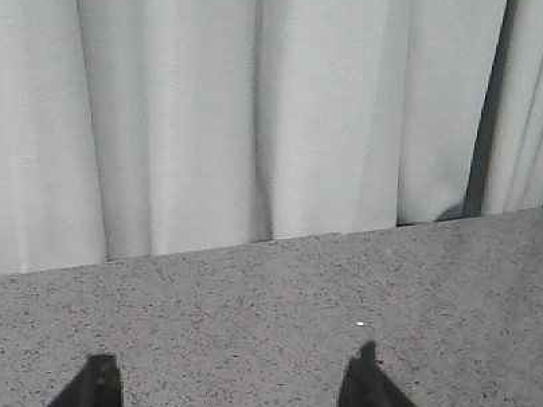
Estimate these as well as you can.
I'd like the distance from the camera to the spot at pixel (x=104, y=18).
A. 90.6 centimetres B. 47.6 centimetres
B.
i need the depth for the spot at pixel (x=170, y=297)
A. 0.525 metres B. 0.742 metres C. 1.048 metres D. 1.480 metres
A.
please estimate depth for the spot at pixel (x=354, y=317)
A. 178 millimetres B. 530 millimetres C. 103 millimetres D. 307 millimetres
B.
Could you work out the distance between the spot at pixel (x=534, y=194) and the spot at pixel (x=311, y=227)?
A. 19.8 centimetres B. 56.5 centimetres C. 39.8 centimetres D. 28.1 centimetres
D.
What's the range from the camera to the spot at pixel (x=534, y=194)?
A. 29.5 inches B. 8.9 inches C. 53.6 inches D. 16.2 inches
A.
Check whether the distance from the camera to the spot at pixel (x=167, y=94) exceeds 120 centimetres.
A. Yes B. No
B.
